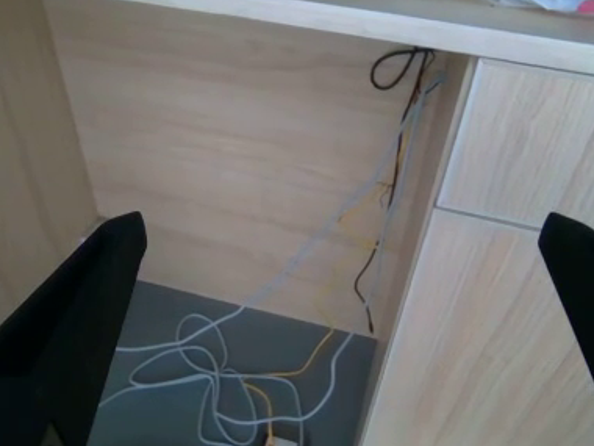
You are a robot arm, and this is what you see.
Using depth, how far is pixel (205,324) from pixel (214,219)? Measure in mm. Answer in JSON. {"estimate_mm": 282}
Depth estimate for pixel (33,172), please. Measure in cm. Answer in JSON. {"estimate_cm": 104.2}
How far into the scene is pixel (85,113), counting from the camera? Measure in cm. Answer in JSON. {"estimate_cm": 111.1}
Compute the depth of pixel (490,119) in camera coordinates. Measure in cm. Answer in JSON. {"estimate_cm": 35.9}
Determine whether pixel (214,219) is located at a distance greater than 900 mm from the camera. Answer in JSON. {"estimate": true}
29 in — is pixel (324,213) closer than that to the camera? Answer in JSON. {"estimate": false}
